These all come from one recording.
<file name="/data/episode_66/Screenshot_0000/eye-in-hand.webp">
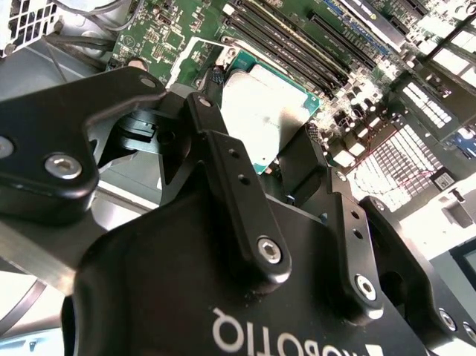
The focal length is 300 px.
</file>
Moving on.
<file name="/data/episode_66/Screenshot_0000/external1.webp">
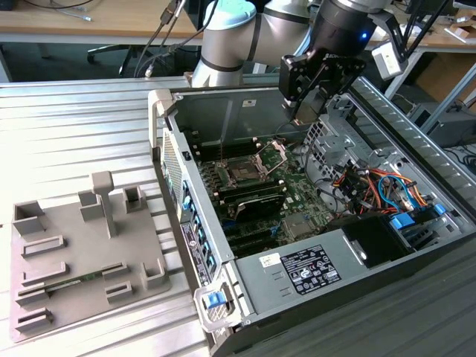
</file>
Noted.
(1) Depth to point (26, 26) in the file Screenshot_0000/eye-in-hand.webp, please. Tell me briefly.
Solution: About 256 millimetres.
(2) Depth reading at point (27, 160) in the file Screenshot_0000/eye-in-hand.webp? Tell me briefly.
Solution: Close to 62 millimetres.
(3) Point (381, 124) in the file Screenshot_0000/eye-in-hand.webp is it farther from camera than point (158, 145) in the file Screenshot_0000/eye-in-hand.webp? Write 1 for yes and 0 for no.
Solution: 1
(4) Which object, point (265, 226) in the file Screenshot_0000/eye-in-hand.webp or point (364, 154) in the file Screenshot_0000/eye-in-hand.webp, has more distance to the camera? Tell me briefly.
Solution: point (364, 154) in the file Screenshot_0000/eye-in-hand.webp
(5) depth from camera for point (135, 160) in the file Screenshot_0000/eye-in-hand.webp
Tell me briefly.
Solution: Close to 287 millimetres.
